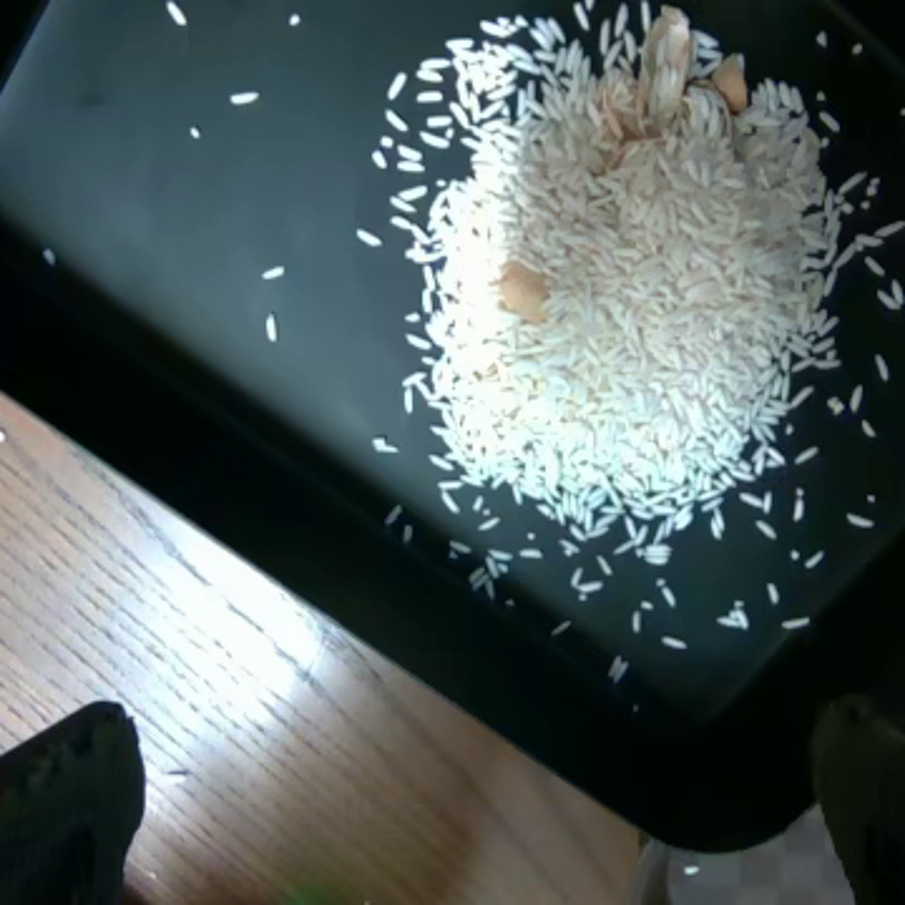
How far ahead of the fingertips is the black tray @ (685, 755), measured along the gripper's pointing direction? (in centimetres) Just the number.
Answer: 9.9
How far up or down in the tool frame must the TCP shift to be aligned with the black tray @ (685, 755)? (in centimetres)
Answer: 10.6 down
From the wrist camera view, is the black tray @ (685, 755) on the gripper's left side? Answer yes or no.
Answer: No.
